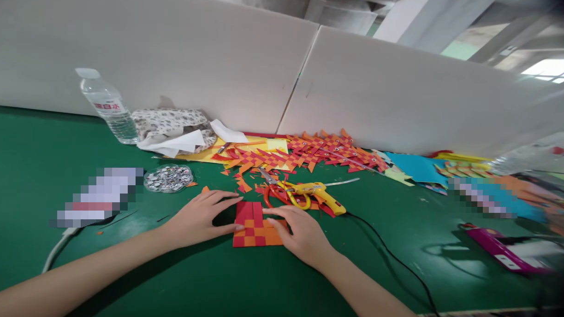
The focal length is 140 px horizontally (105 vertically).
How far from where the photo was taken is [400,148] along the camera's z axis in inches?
30.50

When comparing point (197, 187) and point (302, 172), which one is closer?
point (197, 187)

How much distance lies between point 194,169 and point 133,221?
0.583ft

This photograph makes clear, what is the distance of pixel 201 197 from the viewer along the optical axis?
0.26 metres

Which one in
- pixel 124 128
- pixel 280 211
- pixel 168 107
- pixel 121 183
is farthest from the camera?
pixel 168 107

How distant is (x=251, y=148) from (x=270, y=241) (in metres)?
0.34

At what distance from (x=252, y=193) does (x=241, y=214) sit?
7.1cm

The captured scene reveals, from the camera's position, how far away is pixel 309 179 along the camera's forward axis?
43.9 centimetres

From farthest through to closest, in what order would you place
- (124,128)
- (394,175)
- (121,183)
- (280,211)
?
(394,175) > (124,128) > (121,183) > (280,211)

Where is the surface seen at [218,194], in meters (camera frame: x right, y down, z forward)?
(-0.126, 0.096, 0.270)

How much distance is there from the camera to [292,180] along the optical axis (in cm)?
41.4

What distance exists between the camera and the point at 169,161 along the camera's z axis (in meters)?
0.35

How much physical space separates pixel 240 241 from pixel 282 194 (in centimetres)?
15.2

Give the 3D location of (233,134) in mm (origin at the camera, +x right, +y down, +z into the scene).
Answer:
(-180, -119, 519)

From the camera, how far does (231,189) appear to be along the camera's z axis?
13.06 inches

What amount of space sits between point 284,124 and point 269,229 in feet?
1.53

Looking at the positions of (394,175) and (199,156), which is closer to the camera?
(199,156)

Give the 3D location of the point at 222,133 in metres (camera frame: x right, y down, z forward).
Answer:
(-0.212, -0.117, 0.488)

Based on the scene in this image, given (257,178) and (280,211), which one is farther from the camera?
(257,178)

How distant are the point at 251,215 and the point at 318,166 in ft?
1.02

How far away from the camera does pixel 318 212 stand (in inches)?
13.73

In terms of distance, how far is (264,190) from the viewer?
0.35 m

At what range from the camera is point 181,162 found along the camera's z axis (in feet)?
1.18
